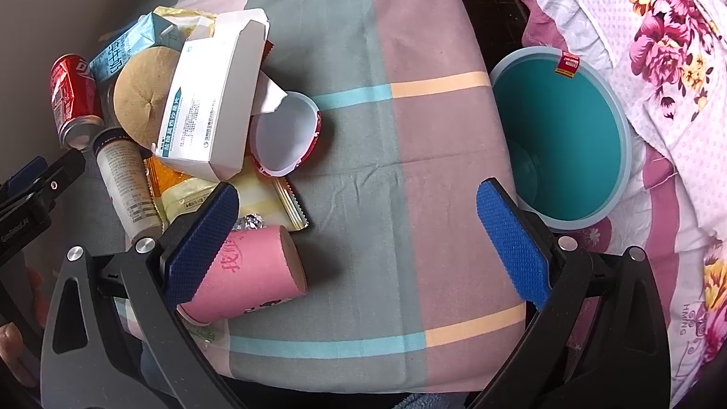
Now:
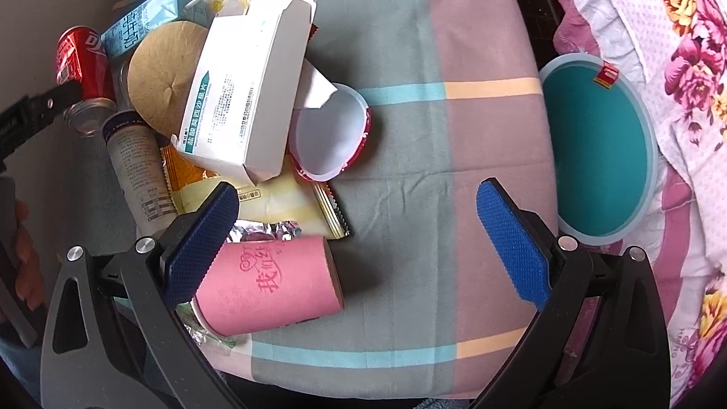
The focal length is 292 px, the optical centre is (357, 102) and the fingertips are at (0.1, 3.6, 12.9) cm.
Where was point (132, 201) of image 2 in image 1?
[119, 206]
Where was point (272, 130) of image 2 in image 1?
[232, 132]
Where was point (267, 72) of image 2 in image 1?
[227, 84]
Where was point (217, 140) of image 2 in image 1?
[187, 144]
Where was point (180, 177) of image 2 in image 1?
[161, 184]
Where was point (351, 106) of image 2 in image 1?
[305, 111]
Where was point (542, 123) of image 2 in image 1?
[491, 113]
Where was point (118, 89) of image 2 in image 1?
[106, 109]
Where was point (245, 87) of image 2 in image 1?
[209, 98]
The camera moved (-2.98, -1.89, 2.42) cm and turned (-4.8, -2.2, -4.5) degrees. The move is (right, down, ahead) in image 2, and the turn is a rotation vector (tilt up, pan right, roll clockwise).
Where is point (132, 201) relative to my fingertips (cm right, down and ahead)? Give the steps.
In image 1: (119, 206)
Lens distortion: large, but it has little effect on this depth
Without the rotation = (119, 206) rotated by (4.8, 2.2, 4.5) degrees = (136, 159)
Disparity in y = 159 - 201 = -42 px
Pixels from centre = 159 - 102 = 57 px
Depth = (focal length · move down - pixels from centre · move ahead) / disparity = (292 · (-1.89) - 57 · 2.42) / (-42) = (-551.88 - 137.94) / (-42) = -689.82 / (-42) = 16.4 cm
Right of the camera ≈ -17.2 cm
Down from the camera ≈ 7.6 cm
Offset = (right, down, depth) - fingertips = (-17.2, 7.6, 16.4) - (0.1, 3.6, 12.9) = (-17.3, 4.0, 3.5) cm
Between the fingers? no
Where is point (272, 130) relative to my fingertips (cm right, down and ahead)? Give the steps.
In image 1: (232, 132)
Lens distortion: small
Without the rotation = (232, 132) rotated by (4.8, 2.2, 4.5) degrees = (245, 98)
Disparity in y = 98 - 130 = -32 px
Pixels from centre = 98 - 102 = -4 px
Depth = (focal length · move down - pixels from centre · move ahead) / disparity = (292 · (-1.89) - (-4) · 2.42) / (-32) = (-551.88 - (-9.68)) / (-32) = -542.2 / (-32) = 16.9 cm
Right of the camera ≈ -5.1 cm
Down from the camera ≈ 1.7 cm
Offset = (right, down, depth) - fingertips = (-5.1, 1.7, 16.9) - (0.1, 3.6, 12.9) = (-5.2, -1.9, 4.0) cm
Between the fingers? no
